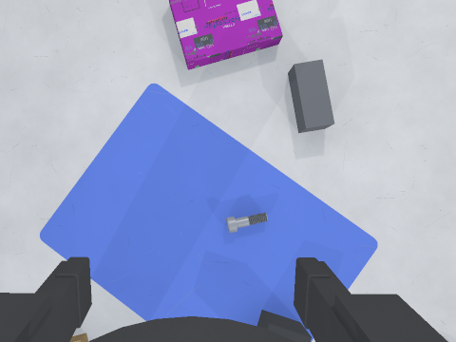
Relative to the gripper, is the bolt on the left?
No.
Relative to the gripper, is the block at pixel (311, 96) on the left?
No.
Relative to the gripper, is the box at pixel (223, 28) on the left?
No.
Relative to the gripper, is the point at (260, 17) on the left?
No.
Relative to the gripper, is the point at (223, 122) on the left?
No.
